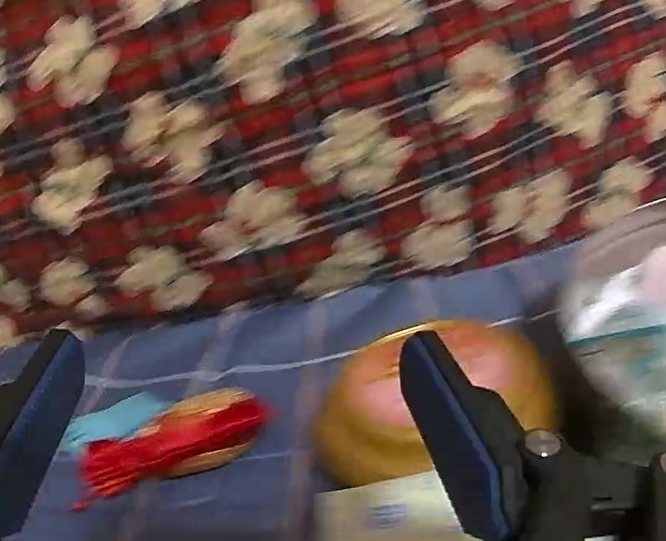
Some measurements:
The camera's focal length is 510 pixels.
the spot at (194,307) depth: 45.3cm
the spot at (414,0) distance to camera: 34.3cm
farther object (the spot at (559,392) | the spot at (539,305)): the spot at (539,305)
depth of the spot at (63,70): 34.0cm
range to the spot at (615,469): 7.9cm
